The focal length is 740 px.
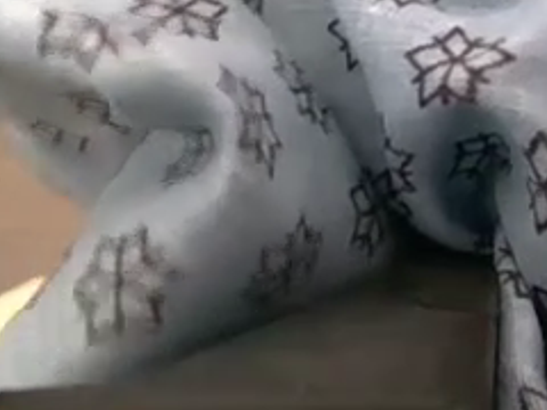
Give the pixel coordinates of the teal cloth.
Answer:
(511, 306)

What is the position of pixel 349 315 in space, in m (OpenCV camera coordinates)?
(0.007, 0.010, 0.068)

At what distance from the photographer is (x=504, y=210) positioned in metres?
0.084

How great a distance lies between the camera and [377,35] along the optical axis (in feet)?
0.269

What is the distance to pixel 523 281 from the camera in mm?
83

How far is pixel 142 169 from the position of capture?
0.085m

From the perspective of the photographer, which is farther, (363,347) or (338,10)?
(338,10)

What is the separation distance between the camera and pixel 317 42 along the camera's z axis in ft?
0.292

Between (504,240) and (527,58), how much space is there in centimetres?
2.2

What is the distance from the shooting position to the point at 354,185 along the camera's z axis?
9.1 cm

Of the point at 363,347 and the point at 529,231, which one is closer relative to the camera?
the point at 363,347

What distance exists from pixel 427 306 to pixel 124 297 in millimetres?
30

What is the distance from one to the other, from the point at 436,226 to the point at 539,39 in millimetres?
26

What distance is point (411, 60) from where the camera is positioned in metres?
0.080

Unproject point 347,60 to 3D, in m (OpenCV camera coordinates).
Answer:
(0.009, -0.017, 0.087)

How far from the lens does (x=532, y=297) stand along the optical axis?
0.272 ft

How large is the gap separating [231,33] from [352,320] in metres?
0.038
